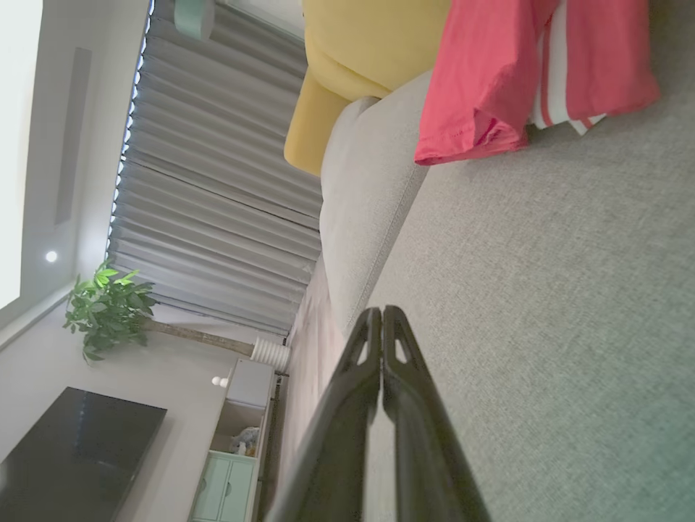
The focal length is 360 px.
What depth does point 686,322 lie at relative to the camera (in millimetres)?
101

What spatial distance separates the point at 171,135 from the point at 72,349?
2008 mm

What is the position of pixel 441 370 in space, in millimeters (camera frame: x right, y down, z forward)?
(58, 67, 210)

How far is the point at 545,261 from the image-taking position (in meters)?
0.16

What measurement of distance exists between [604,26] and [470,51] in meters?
0.08

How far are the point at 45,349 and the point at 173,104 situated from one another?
7.493 feet

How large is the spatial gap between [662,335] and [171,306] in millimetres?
4437

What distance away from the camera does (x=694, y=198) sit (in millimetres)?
111

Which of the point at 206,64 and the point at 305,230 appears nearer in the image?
the point at 206,64

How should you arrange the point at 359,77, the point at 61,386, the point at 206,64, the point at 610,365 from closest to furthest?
the point at 610,365 < the point at 359,77 < the point at 61,386 < the point at 206,64

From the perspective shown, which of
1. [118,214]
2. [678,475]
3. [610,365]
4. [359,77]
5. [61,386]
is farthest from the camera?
[118,214]

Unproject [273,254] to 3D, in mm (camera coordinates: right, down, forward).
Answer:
(-783, -67, 3898)

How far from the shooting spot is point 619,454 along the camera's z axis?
0.346 feet

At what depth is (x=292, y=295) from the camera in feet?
13.36

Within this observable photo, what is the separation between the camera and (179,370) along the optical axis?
3.19 meters

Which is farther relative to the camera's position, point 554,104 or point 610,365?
point 554,104

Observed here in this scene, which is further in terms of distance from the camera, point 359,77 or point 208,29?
point 208,29

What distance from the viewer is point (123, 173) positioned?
3531 mm

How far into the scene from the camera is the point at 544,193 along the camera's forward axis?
0.594ft

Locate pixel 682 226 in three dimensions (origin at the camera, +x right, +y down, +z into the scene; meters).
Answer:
(0.115, -0.012, 0.112)

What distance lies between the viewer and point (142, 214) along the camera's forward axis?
367.3cm

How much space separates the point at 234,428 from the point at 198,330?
3.581 ft

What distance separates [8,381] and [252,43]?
318.5 cm
